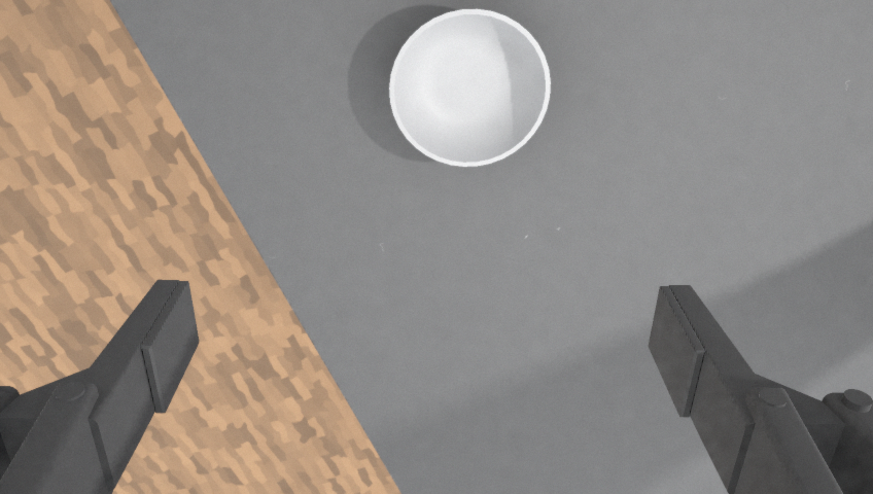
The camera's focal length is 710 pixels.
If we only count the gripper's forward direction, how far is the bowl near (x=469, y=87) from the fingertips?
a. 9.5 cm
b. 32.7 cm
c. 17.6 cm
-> b
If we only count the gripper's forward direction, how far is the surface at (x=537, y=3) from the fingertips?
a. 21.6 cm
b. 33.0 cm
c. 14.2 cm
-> b
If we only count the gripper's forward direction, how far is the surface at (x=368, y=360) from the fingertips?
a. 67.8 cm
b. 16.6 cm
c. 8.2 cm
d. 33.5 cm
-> d
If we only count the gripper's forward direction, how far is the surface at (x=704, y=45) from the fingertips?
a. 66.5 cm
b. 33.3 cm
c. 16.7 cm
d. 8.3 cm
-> b
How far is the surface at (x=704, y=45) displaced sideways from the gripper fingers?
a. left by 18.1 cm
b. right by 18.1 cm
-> b
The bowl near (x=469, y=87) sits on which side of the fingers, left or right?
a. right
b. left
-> a
